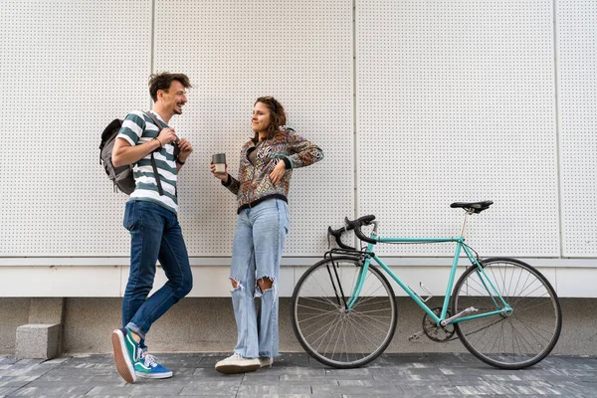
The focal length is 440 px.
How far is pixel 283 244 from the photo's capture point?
122 inches

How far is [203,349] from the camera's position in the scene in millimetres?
3586

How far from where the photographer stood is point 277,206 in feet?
10.0

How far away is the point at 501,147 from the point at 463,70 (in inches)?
28.3

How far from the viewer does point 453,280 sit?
10.8ft

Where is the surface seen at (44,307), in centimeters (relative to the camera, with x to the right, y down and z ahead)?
(-206, 88, 359)

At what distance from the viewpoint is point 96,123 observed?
3602 mm

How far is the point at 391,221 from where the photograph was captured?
356 cm

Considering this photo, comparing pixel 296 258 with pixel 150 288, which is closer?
pixel 150 288

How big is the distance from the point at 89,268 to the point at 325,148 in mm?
2106

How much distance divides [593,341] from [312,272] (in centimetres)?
242

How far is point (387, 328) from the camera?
358 cm

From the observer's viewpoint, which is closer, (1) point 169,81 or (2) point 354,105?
(1) point 169,81

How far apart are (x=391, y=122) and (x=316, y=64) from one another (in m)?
0.78

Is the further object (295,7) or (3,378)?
(295,7)

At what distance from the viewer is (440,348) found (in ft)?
11.8

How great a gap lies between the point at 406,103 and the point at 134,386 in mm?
2870

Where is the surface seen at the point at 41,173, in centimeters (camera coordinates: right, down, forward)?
(-207, -20, 356)

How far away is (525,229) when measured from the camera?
140 inches

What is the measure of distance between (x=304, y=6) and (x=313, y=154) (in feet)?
4.53

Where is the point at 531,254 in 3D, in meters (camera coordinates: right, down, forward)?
(1.87, 0.44, 3.55)
